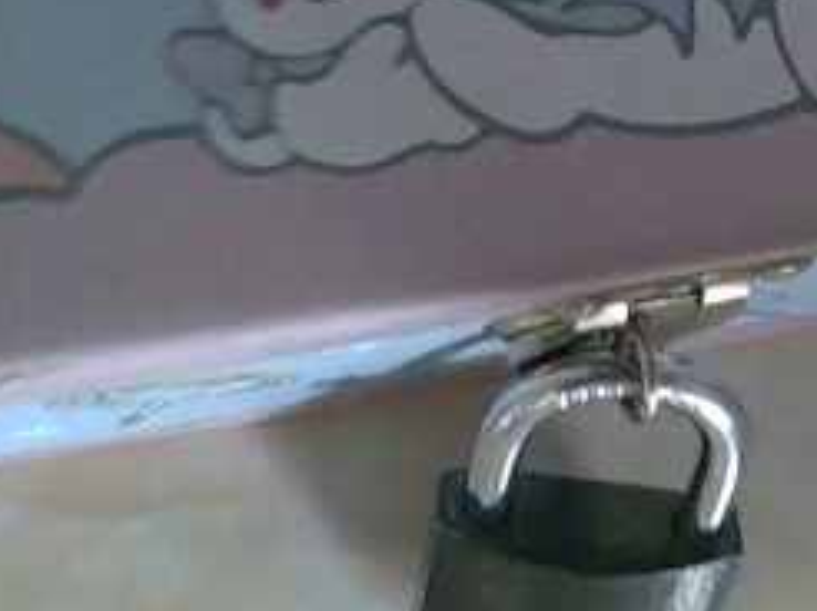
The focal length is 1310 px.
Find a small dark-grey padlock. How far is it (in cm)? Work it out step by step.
Pixel: (572, 592)
Opposite edges: (439, 509), (740, 562)
Apparent size = sqrt((740 - 439)^2 + (562 - 509)^2) = 306 px
Physical size: about 3.1 cm
Distance = focal length * physical size / apparent size = 1310 * 3.1 / 306 = 13.3 cm
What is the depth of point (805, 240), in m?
0.09
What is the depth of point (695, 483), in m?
0.13
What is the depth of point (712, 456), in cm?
12.6
